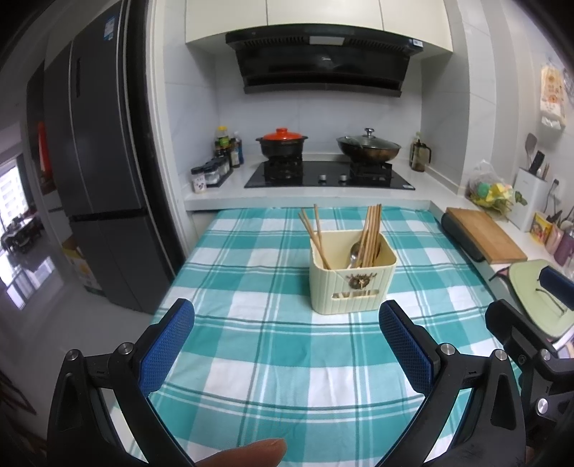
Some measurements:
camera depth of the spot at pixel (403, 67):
767 mm
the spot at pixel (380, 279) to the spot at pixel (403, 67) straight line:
1119 mm
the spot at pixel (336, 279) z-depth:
376 mm
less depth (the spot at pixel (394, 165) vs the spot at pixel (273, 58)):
the spot at pixel (273, 58)
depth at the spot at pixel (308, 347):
371 mm
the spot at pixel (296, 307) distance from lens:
455 mm
